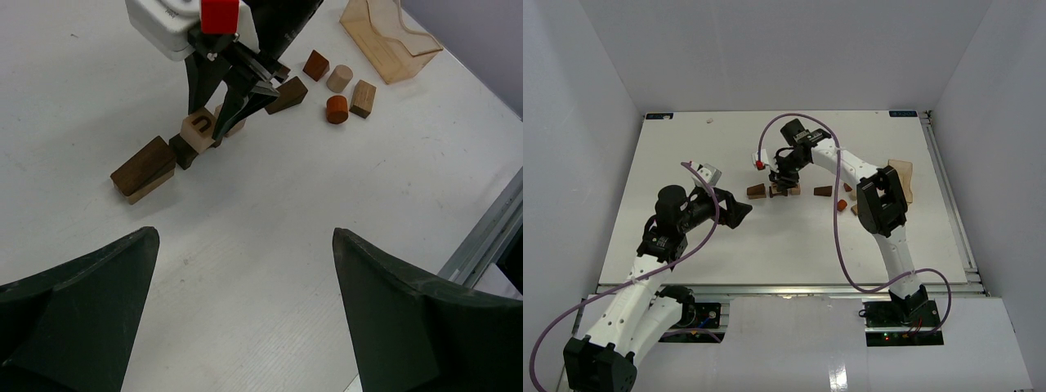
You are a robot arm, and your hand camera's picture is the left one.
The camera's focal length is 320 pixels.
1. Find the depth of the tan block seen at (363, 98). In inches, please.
19.1 inches
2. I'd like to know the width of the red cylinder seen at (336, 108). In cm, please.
3.1 centimetres
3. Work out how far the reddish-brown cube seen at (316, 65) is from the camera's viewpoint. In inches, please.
18.8 inches
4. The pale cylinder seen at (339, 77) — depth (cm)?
47.4 centimetres
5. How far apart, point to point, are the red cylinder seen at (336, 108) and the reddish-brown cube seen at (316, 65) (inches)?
3.2 inches
